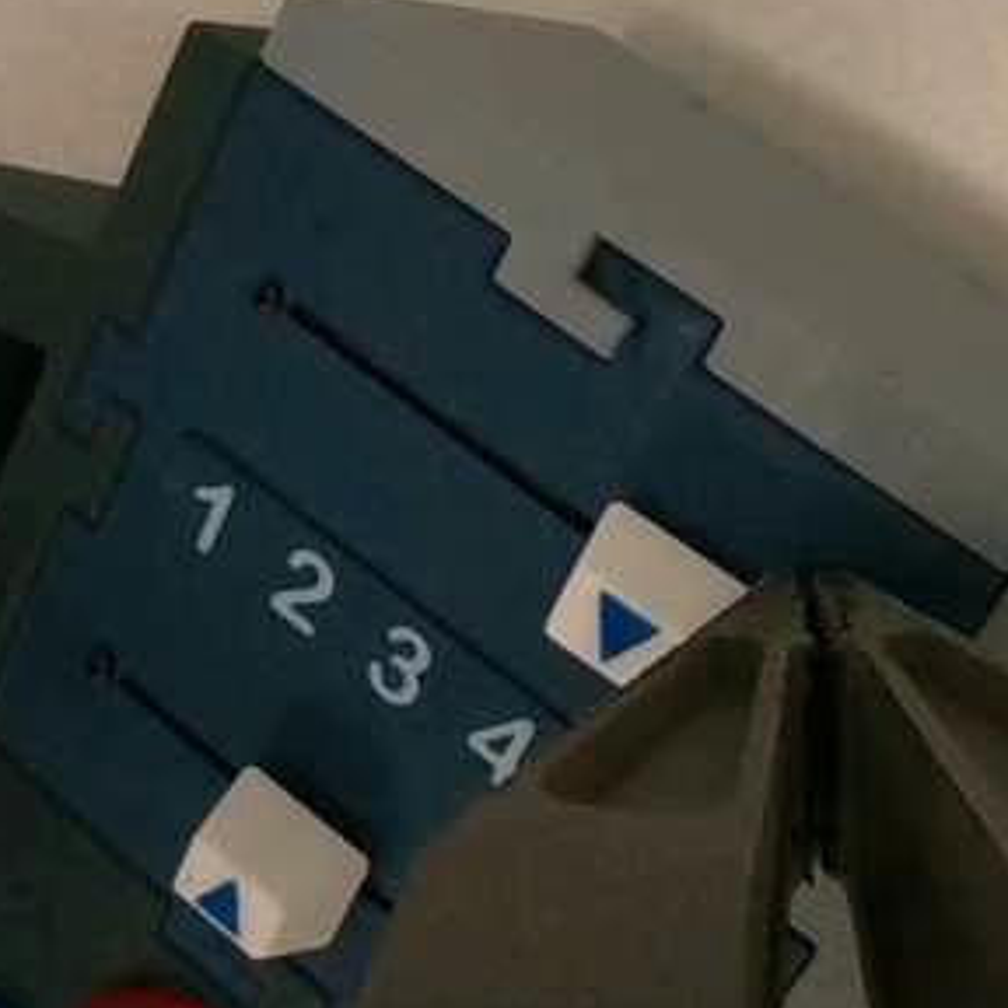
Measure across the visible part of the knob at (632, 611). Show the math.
Real size ≈ 1.6 cm
Opposite edges: (592, 670), (680, 544)
Size in pixels = √((680 − 592)² + (670 − 544)²) = 154 px
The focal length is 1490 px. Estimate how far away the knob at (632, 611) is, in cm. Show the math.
Distance from the camera = focal length × real size / size in pixels = 1490 × 1.6 / 154 = 15.5 cm
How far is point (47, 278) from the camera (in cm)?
18.1
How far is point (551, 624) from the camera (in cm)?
15.3
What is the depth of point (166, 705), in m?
0.183
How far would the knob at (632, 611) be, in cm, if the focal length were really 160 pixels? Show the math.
Distance from the camera = focal length × real size / size in pixels = 160 × 1.6 / 154 = 1.7 cm
